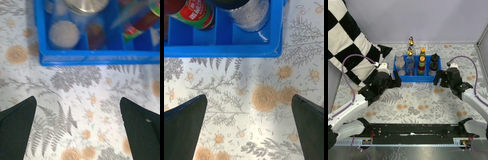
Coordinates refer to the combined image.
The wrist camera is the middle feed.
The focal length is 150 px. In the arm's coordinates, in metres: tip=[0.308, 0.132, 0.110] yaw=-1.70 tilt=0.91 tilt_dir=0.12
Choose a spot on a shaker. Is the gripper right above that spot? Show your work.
Shaker: pixel (249, 14)
Spot straight below the gripper: (268, 88)
Gap right in the picture ≈ -0.011 m
Gap up in the picture ≈ 0.099 m
Picture right, in the arm's axes = (cos(yaw), sin(yaw)) = (cos(-1.70), sin(-1.70)) = (-0.129, -0.992)
Picture up, in the arm's axes = (-sin(yaw), cos(yaw)) = (0.992, -0.129)
Move = gap right * picture right + gap up * picture up = -0.011 * (-0.129, -0.992) + 0.099 * (0.992, -0.129) = (0.100, -0.002) m
Goal = tip + move = (0.308, 0.132) + (0.100, -0.002) = (0.408, 0.130) m
Distance to move = sqrt(0.100^2 + (-0.002)^2) = 0.100 m
Lined up (within 0.02 m)? 0.100 >= 0.02, so no
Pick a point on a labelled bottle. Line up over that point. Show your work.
Labelled bottle: pixel (196, 9)
Spot straight below the gripper: (268, 88)
Gap right in the picture ≈ -0.090 m
Gap up in the picture ≈ 0.115 m
Picture right, in the arm's axes = (cos(yaw), sin(yaw)) = (cos(-1.70), sin(-1.70)) = (-0.129, -0.992)
Picture up, in the arm's axes = (-sin(yaw), cos(yaw)) = (0.992, -0.129)
Move = gap right * picture right + gap up * picture up = -0.090 * (-0.129, -0.992) + 0.115 * (0.992, -0.129) = (0.126, 0.074) m
Goal = tip + move = (0.308, 0.132) + (0.126, 0.074) = (0.434, 0.206) m
Distance to move = sqrt(0.126^2 + 0.074^2) = 0.146 m
Lined up already (within 0.02 m)? 0.146 >= 0.02, so no
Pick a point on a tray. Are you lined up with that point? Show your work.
Tray: pixel (204, 51)
Spot straight below the gripper: (268, 88)
Gap right in the picture ≈ -0.064 m
Gap up in the picture ≈ 0.052 m
Picture right, in the arm's axes = (cos(yaw), sin(yaw)) = (cos(-1.70), sin(-1.70)) = (-0.129, -0.992)
Picture up, in the arm's axes = (-sin(yaw), cos(yaw)) = (0.992, -0.129)
Move = gap right * picture right + gap up * picture up = -0.064 * (-0.129, -0.992) + 0.052 * (0.992, -0.129) = (0.060, 0.057) m
Goal = tip + move = (0.308, 0.132) + (0.060, 0.057) = (0.368, 0.189) m
Distance to move = sqrt(0.060^2 + 0.057^2) = 0.083 m
Lined up (within 0.02 m)? 0.083 >= 0.02, so no
